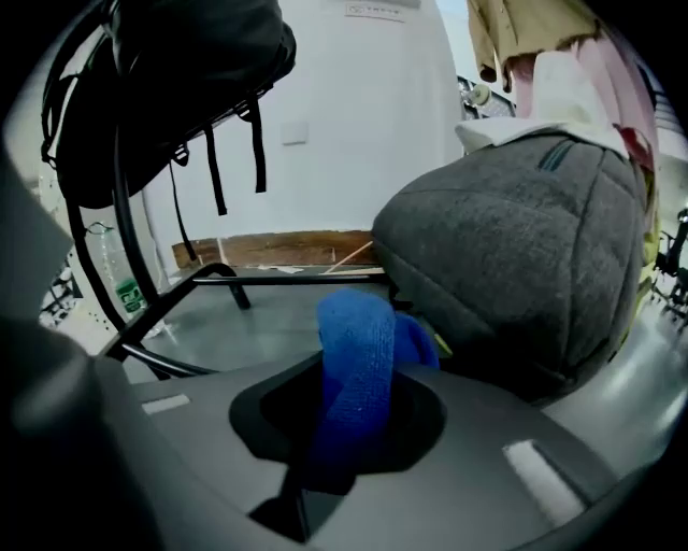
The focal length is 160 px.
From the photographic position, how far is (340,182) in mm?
550

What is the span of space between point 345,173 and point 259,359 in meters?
0.620

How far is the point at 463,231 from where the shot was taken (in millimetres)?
84

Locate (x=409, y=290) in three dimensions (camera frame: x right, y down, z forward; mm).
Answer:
(60, 15, 144)

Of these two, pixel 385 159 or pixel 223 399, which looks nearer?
pixel 223 399

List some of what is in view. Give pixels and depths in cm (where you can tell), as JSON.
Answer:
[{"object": "grey bag", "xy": [506, 268]}, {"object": "folded blue cloth", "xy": [361, 354], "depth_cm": 8.2}]

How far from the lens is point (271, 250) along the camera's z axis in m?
0.648

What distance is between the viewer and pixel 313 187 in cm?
55.7

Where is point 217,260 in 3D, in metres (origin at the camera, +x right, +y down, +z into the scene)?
(-0.607, -0.060, 0.666)

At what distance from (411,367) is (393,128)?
708 mm

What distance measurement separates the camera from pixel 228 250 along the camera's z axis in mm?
647

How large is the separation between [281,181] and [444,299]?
65.2 cm

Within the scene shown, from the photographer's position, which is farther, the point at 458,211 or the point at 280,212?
the point at 280,212

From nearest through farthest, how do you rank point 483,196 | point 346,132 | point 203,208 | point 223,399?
point 223,399, point 483,196, point 346,132, point 203,208

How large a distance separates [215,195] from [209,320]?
34.4cm

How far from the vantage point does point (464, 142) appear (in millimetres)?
156

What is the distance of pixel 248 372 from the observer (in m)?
0.068

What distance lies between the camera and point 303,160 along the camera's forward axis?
51.5 centimetres
